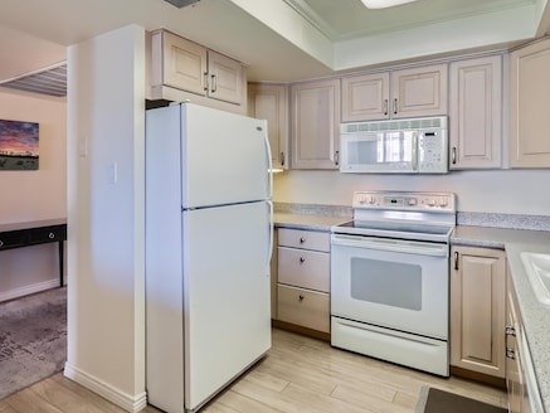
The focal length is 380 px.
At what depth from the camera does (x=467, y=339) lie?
2.63 meters

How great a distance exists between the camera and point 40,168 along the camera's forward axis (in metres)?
4.14

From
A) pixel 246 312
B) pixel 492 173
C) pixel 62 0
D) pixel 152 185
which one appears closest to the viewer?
pixel 62 0

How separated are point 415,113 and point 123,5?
2.23 m

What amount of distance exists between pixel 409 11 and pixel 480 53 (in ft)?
2.05

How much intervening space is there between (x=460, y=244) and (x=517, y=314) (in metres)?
1.18

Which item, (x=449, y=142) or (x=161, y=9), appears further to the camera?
(x=449, y=142)

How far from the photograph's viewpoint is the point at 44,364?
2.64 metres

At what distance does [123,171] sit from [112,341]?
1.03 m

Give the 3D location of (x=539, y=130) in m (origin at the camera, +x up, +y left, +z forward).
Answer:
(0.49, -1.67, 2.55)

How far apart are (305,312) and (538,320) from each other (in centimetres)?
213

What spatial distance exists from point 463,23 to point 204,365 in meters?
2.80

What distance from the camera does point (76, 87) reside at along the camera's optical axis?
2316 millimetres

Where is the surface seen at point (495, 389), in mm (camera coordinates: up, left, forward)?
(-1148, -1374, 2593)

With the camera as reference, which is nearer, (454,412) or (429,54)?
(454,412)

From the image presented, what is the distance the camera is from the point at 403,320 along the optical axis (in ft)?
9.08

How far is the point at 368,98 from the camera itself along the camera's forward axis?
317 cm

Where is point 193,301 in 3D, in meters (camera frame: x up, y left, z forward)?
(-0.52, 0.46, 2.08)

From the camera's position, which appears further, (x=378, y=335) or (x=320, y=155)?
(x=320, y=155)

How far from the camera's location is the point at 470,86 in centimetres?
284

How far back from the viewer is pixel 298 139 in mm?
3495

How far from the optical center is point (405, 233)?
2.73 m

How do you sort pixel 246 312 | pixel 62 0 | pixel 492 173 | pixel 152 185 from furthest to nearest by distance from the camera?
pixel 492 173 → pixel 246 312 → pixel 152 185 → pixel 62 0
